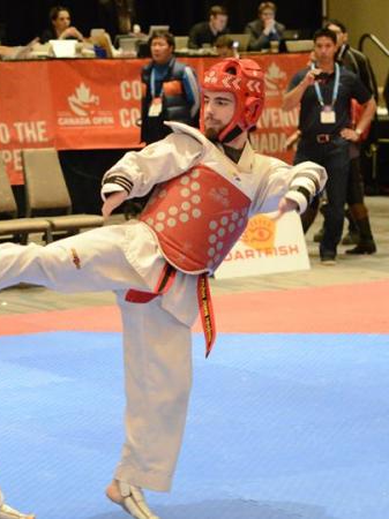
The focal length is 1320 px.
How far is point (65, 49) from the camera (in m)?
14.148
